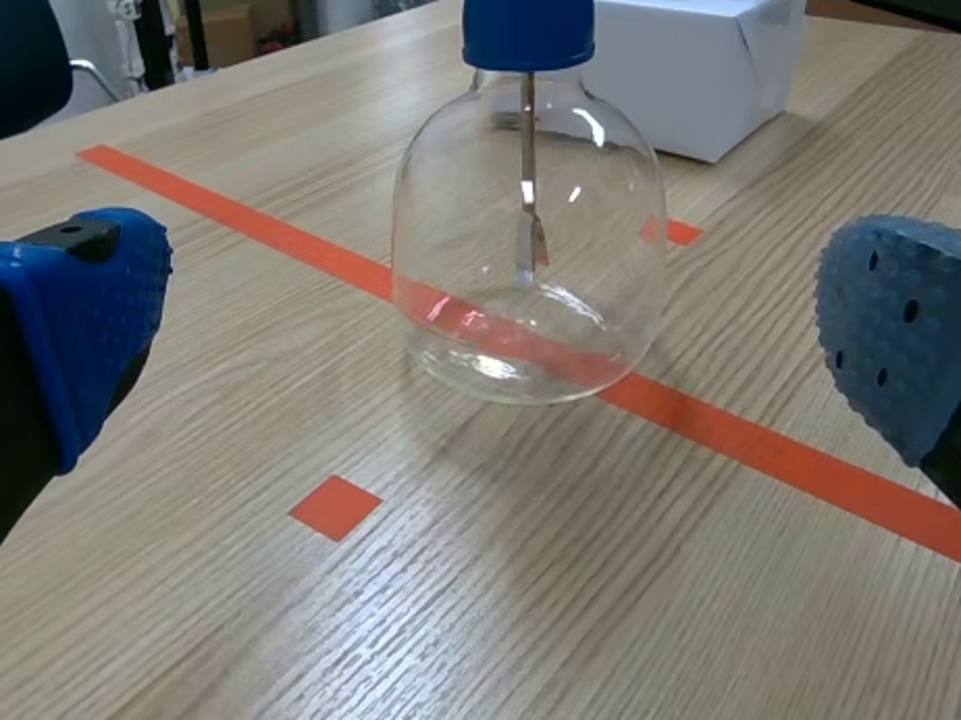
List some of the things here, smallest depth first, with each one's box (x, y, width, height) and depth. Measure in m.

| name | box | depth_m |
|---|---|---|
| clear glass bottle | [393, 67, 273, 337] | 0.237 |
| cardboard box | [177, 4, 81, 63] | 2.366 |

